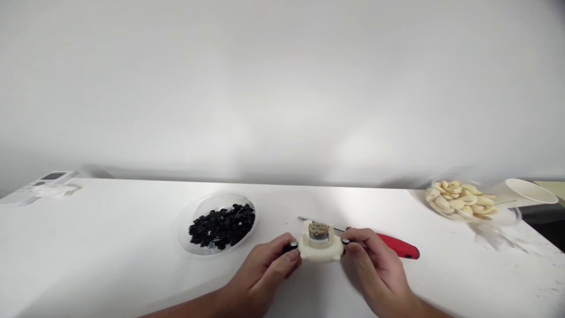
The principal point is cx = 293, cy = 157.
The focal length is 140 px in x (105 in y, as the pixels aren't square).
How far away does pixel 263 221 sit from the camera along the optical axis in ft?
0.963

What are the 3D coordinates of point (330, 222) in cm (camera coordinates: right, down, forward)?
(7.8, 18.2, 29.3)

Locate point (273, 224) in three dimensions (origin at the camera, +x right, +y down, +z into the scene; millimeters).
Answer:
(-43, 186, 291)

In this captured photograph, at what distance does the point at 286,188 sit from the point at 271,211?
0.258 ft

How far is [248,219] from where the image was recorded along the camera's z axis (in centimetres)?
26.2

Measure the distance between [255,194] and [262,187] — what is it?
0.029 meters

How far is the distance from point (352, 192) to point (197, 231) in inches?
13.55

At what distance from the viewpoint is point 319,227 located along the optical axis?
19.1 centimetres

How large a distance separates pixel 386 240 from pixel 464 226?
0.678 feet

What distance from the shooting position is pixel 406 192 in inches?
14.19

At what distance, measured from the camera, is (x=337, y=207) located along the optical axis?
32.0cm

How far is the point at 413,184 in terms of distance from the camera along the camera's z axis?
0.491 metres

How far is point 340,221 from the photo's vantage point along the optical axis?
0.964ft

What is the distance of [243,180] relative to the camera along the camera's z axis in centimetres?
44.9

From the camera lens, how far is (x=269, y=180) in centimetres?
44.5

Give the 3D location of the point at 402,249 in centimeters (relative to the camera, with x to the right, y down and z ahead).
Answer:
(18.4, 20.8, 23.6)
